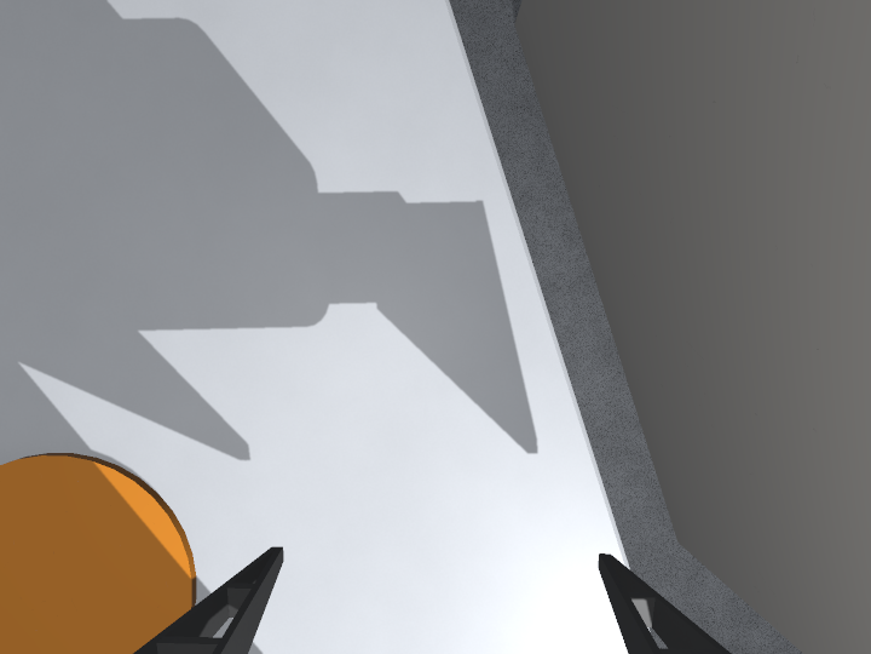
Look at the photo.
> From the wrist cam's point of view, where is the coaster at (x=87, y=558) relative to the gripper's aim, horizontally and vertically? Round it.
13 cm to the left, 2 cm down
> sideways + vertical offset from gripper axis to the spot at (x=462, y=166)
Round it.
1 cm to the right, 12 cm up
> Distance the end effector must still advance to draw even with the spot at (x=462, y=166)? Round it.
around 6 cm
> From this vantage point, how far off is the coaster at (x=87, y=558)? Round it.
around 20 cm
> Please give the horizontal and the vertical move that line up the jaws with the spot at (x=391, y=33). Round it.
2 cm to the left, 17 cm up
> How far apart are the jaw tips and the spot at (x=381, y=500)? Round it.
around 4 cm
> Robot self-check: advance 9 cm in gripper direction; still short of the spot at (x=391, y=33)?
no
